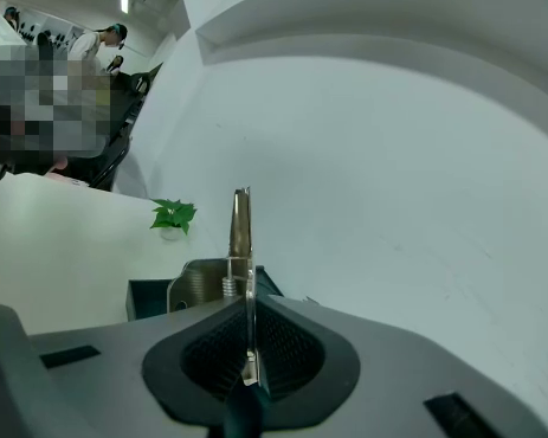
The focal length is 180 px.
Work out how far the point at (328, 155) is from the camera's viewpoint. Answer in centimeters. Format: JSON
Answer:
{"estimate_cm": 32.6}
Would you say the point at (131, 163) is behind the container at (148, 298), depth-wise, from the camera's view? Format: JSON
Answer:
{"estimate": true}
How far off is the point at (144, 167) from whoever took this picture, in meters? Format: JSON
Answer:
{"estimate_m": 0.952}
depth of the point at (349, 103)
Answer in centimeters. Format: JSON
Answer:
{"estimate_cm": 30.6}
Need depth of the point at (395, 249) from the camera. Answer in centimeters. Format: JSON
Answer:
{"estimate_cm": 24.6}
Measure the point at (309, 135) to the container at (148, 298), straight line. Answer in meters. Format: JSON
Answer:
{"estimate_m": 0.422}
